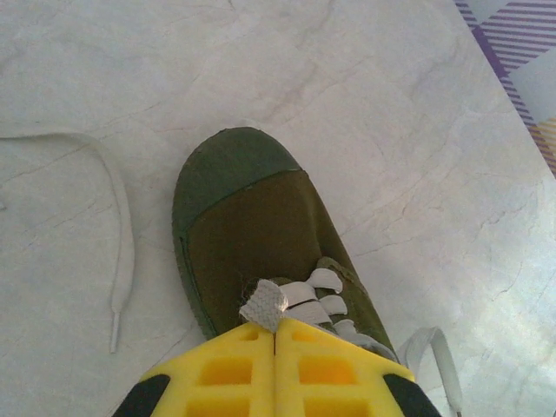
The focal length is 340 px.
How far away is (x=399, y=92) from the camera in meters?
0.348

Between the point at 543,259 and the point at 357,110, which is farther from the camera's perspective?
the point at 543,259

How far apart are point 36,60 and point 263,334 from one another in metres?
0.208

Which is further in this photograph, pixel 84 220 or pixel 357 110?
pixel 357 110

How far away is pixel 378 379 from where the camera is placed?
0.204ft

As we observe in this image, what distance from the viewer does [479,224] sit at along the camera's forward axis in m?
0.352

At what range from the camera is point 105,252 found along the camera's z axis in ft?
0.599

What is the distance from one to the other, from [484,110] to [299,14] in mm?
272

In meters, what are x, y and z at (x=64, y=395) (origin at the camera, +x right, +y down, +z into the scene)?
(-0.098, 0.087, 0.158)

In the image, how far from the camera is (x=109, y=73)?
21.1 centimetres

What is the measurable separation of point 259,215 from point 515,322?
308mm

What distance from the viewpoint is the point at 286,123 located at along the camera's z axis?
0.266m

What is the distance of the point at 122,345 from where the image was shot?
6.88 inches

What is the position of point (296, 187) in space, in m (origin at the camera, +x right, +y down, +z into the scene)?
(0.014, -0.013, 0.203)

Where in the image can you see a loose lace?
(124, 252)

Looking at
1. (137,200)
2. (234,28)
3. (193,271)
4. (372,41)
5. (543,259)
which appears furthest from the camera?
(543,259)

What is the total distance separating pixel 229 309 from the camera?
6.75 inches

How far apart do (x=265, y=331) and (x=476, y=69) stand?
0.499 meters
